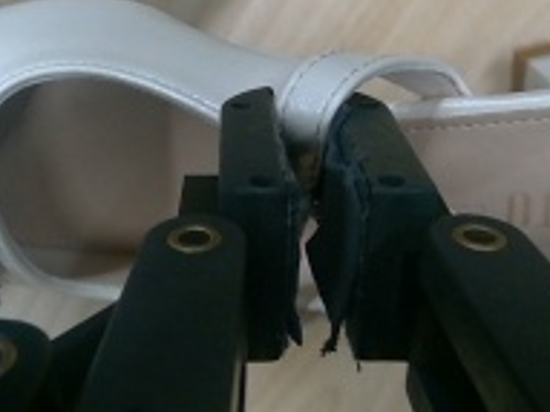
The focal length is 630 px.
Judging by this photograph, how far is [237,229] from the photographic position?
81mm

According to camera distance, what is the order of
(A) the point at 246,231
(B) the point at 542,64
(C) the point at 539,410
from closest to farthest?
1. (C) the point at 539,410
2. (A) the point at 246,231
3. (B) the point at 542,64

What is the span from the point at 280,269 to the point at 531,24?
0.448 feet

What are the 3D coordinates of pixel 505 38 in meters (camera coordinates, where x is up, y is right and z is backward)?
(0.050, 0.068, -0.184)

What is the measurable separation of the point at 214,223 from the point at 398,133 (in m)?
0.037

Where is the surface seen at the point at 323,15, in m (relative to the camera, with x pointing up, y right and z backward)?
(0.058, 0.015, -0.188)

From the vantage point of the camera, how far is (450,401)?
0.078 m

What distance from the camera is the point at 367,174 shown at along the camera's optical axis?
0.289ft

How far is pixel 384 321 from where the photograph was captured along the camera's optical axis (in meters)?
0.089

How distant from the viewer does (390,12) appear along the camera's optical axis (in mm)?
187

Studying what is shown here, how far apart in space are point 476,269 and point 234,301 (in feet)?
0.091

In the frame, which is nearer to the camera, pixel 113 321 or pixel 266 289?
pixel 113 321

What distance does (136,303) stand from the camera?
0.067 m

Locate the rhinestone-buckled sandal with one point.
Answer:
(79,99)

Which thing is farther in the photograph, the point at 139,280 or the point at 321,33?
the point at 321,33

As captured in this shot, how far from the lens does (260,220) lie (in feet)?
0.280

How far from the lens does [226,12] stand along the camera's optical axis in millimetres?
190
